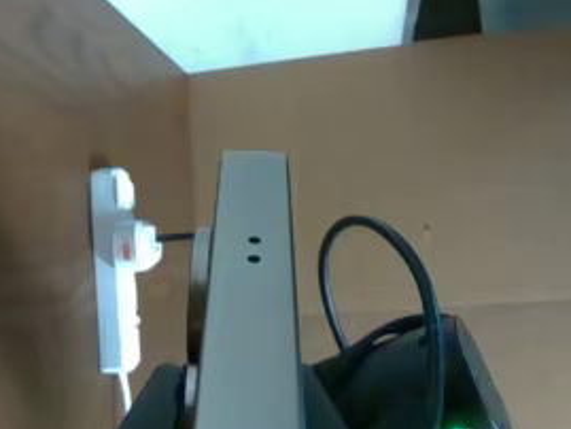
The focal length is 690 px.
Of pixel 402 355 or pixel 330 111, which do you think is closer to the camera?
pixel 402 355

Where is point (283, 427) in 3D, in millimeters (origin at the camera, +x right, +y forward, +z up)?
(0, 76, -23)

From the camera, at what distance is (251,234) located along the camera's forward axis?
0.340ft

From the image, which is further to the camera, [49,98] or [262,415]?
[49,98]

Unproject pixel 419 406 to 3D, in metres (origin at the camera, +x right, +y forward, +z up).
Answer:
(0.051, 0.276, -0.073)

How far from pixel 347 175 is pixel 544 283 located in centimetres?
32.6

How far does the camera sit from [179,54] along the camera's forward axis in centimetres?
103.5

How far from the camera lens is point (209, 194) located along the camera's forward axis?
3.690ft

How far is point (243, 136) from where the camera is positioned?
3.695 feet

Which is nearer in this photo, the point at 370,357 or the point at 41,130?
the point at 370,357

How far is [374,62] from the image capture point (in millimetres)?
1096

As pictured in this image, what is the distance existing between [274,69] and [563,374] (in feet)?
2.063

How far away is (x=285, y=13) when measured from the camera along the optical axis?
0.911 meters

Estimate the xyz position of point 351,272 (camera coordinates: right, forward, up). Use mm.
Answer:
(98, 1076, -87)

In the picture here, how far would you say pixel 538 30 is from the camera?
105.3 cm

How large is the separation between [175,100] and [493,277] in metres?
0.549

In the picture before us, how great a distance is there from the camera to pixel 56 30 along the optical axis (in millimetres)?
641

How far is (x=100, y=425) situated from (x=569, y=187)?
733mm

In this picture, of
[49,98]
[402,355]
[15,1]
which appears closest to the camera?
[402,355]

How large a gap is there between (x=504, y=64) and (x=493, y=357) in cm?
43.6

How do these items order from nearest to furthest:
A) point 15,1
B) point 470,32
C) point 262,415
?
point 262,415 < point 15,1 < point 470,32

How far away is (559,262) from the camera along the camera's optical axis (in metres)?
1.031

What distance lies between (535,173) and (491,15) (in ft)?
0.828
